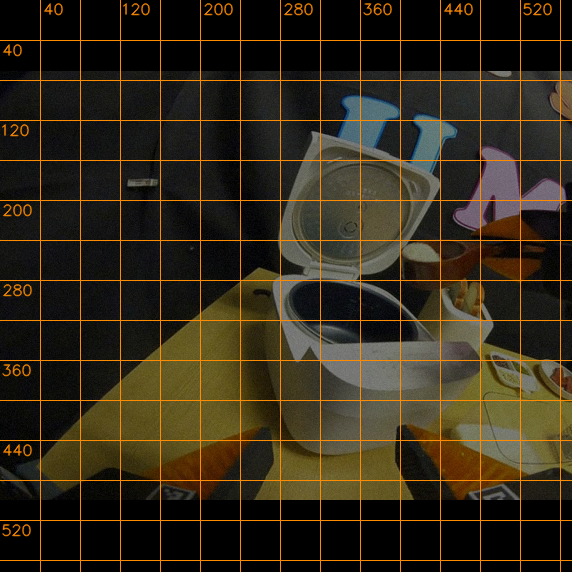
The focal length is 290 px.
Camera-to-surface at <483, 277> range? 701 mm, roughly.
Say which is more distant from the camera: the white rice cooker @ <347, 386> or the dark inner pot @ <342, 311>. The dark inner pot is more distant.
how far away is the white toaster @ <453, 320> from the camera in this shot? Roughly 473 mm from the viewpoint.
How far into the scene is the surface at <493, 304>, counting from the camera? About 717 mm from the camera.
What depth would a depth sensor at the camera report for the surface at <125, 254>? Depth: 756 mm.
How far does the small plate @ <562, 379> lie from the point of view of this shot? Depth: 509 mm.
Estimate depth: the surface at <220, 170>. Estimated at 753 mm.
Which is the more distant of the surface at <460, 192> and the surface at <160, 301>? That would be the surface at <160, 301>.
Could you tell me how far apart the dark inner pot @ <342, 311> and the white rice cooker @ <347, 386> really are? ~289 mm
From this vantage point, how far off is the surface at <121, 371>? Maybe 841 mm.
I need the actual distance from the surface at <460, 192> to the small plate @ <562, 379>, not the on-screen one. Approximately 743 mm.
